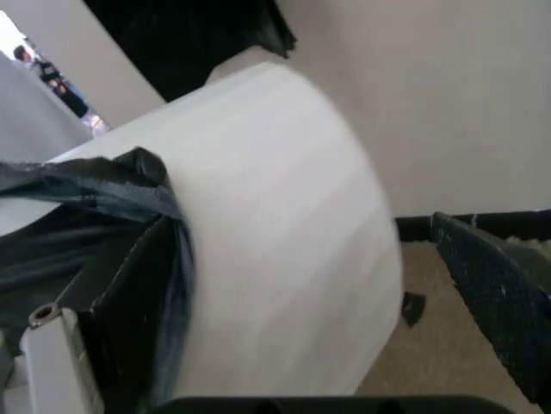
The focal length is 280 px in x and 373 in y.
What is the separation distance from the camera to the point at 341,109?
43.8 centimetres

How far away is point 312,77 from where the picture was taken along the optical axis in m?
0.42

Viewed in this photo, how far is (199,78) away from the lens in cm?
47.0

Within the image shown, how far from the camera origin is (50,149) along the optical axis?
3.810 feet

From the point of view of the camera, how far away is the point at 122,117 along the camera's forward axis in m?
0.70

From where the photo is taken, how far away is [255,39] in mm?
410

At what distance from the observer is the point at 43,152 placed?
114.6cm
